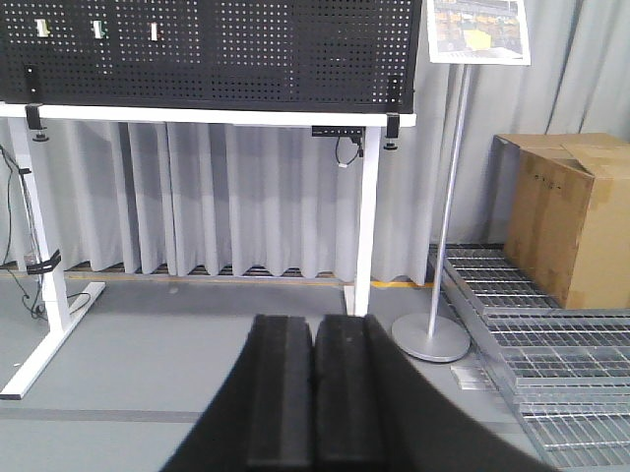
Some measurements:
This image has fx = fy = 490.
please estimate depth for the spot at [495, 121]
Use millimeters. about 2058 mm
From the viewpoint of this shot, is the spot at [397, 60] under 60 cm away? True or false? false
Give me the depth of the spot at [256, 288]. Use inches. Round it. about 82 in
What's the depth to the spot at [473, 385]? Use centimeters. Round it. about 155 cm
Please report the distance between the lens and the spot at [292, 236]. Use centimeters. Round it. about 213 cm
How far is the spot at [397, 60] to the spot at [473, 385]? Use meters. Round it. about 1.02 m
